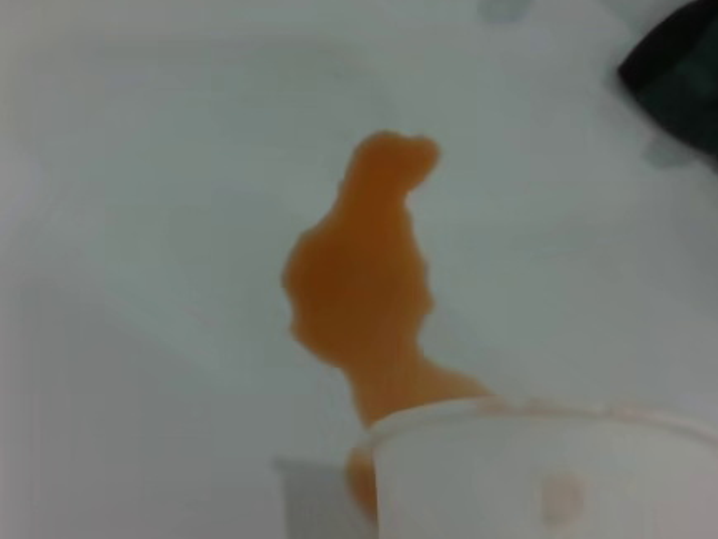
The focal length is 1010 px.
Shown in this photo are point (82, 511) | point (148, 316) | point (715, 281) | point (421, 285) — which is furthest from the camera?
point (715, 281)

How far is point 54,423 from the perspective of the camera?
0.707ft

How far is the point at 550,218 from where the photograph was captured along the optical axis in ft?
0.951

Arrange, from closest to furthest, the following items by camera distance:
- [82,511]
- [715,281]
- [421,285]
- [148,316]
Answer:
1. [82,511]
2. [148,316]
3. [421,285]
4. [715,281]

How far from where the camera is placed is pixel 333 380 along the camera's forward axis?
0.794 ft

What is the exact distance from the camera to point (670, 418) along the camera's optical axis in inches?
10.42

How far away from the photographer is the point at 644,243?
0.972 feet

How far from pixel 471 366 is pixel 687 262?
0.270 feet

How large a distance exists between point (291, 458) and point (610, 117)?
158 millimetres

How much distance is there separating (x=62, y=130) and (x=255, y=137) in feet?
0.166

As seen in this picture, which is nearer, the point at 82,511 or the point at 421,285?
the point at 82,511

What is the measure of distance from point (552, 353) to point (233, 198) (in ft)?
0.301

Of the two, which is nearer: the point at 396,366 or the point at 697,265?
the point at 396,366

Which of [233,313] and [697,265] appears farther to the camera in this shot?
[697,265]

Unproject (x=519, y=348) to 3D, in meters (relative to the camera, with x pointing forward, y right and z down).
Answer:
(0.264, 0.041, 0.020)

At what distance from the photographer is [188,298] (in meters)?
0.240

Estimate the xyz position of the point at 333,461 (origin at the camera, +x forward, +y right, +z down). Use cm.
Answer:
(23.1, -0.6, 4.4)

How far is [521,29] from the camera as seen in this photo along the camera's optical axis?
327 mm

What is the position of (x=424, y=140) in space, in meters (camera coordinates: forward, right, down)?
(0.290, 0.019, -0.037)

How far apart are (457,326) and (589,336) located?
0.123 feet

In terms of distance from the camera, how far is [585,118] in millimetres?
315

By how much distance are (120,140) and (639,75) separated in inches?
6.41

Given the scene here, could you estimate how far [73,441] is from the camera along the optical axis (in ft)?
0.705
